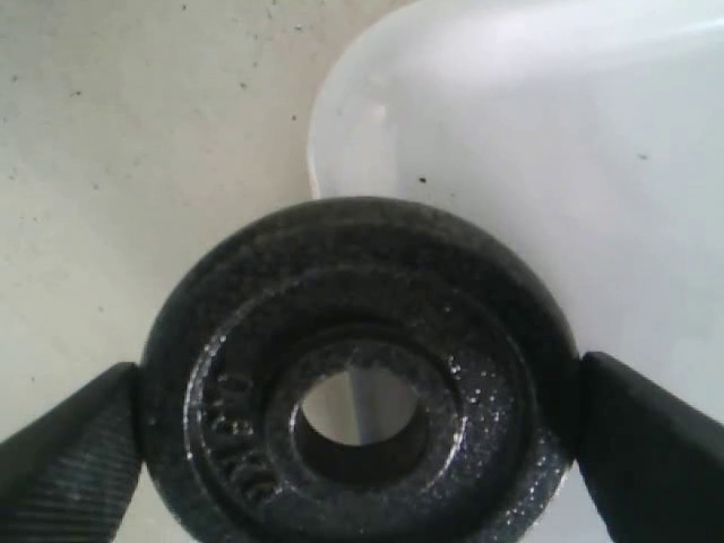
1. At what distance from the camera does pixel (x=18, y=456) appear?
approximately 7.4 cm
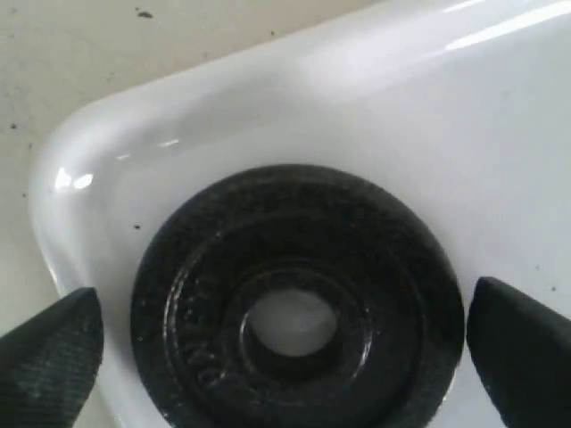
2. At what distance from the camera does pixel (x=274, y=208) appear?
approximately 11.3 cm
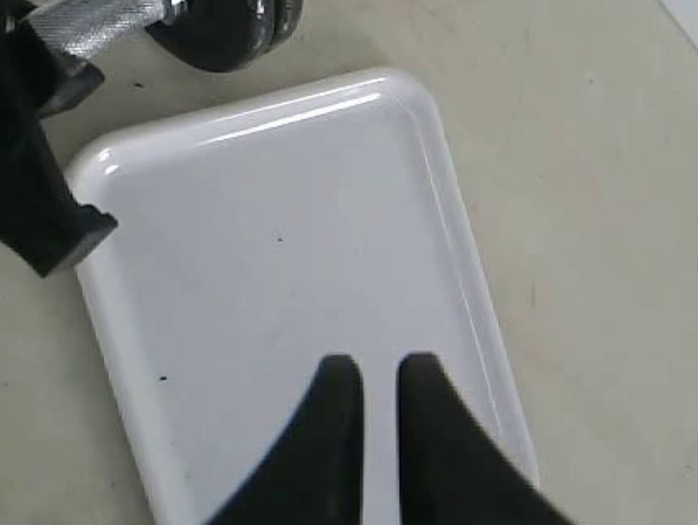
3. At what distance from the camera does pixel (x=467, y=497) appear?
approximately 8.1 cm
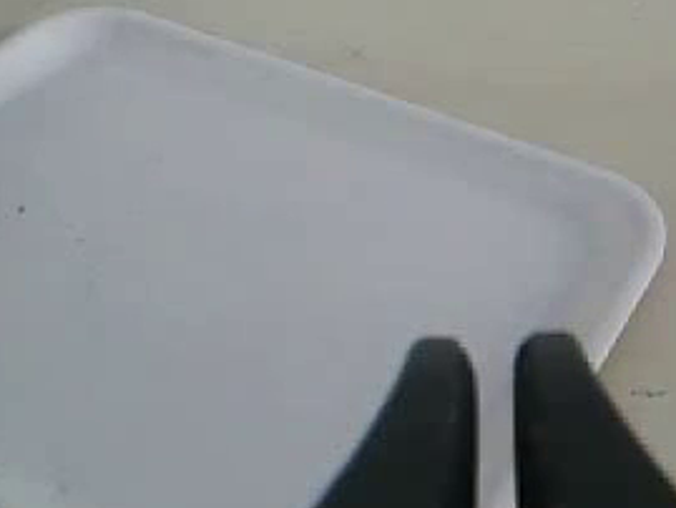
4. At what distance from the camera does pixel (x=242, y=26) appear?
approximately 50.0 cm
